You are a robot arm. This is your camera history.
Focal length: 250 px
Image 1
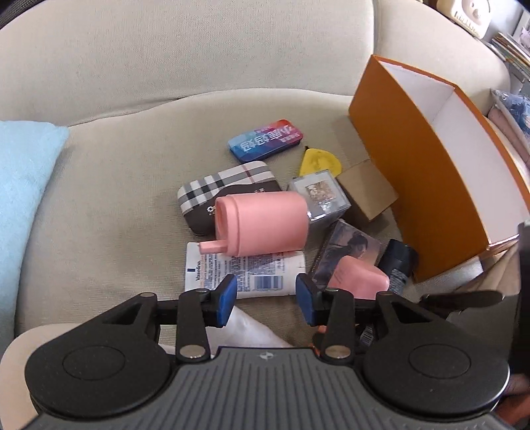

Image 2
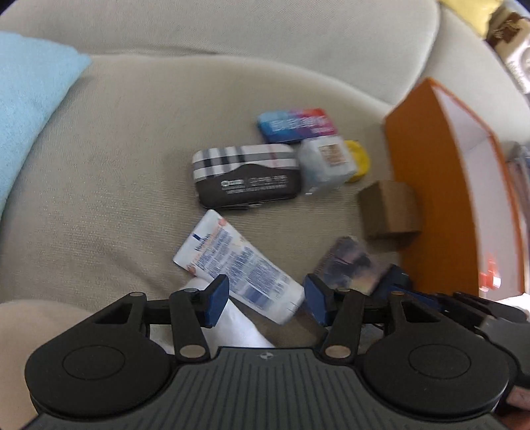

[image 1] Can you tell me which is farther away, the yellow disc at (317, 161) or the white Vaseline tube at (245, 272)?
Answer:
The yellow disc.
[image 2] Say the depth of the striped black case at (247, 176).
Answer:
Around 21.7 cm.
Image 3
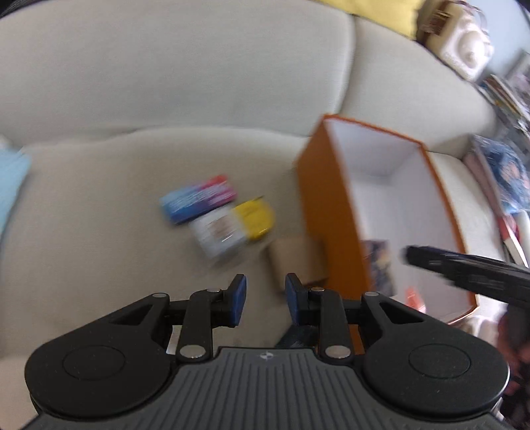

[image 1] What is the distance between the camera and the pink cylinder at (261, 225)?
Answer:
19.0 cm from the camera.
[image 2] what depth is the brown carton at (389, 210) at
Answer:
Roughly 23.1 cm from the viewpoint.
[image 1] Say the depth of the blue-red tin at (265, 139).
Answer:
It's roughly 28.0 cm from the lens.
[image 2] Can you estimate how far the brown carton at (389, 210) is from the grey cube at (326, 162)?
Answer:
I get 8.3 cm.
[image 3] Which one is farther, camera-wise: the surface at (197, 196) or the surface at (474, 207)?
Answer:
That would be the surface at (474, 207).
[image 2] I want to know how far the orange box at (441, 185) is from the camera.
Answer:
Maybe 22.0 cm.
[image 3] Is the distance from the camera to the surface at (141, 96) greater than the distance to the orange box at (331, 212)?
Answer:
Yep.
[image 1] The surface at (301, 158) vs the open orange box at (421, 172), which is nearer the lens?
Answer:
That would be the open orange box at (421, 172).
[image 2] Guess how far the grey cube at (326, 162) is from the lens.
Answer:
Close to 22.1 cm.
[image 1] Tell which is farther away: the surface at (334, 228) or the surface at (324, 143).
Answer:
Looks like the surface at (324, 143).
